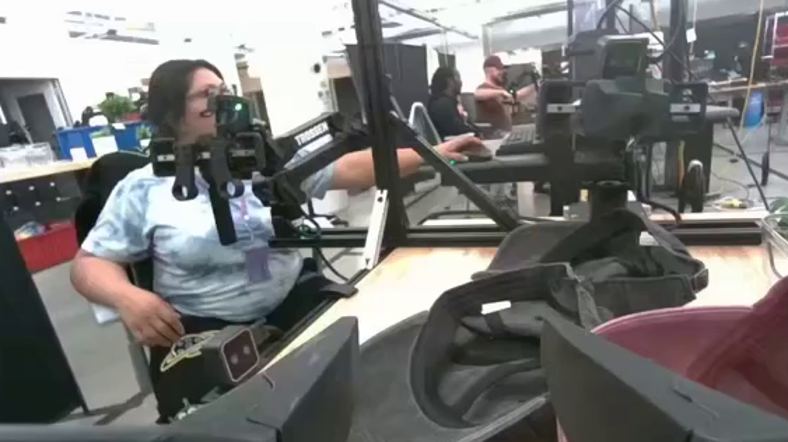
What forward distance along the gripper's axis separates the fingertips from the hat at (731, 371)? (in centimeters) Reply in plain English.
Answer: The axial distance from the jaws to the hat at (731, 371) is 18.6 cm.
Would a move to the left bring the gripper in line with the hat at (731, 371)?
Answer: No.
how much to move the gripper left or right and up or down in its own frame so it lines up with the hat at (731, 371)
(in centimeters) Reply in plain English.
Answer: To line the gripper up with the hat at (731, 371) in its own frame, it should move 23.0 cm right and 14.3 cm down.
